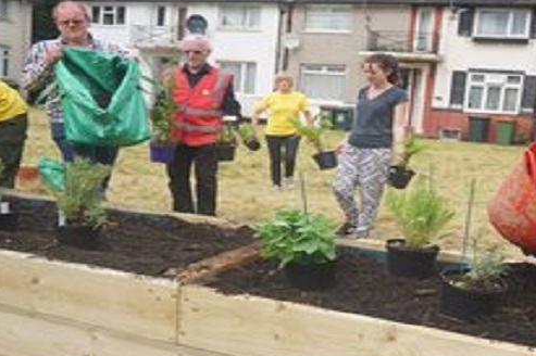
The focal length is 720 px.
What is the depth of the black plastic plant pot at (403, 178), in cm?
522.3
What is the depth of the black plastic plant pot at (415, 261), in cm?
231.1
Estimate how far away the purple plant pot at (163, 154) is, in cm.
481.2
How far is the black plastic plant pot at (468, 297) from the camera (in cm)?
192.4
